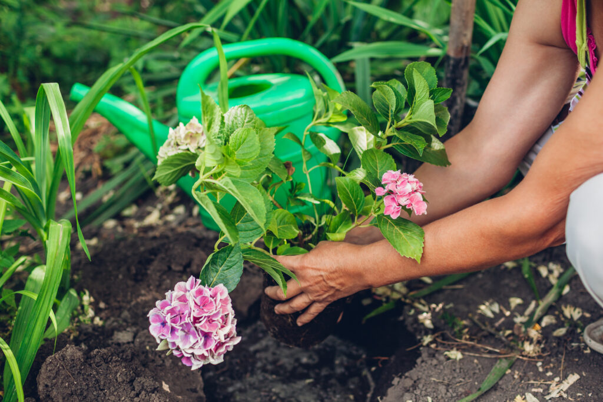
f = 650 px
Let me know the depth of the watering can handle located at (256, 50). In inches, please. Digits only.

47.2

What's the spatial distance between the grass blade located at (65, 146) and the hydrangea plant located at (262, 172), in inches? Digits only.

12.1

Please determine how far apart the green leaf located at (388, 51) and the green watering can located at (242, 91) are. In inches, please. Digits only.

15.5

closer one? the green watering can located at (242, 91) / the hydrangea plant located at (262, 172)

hydrangea plant

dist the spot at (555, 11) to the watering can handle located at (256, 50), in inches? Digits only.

20.2

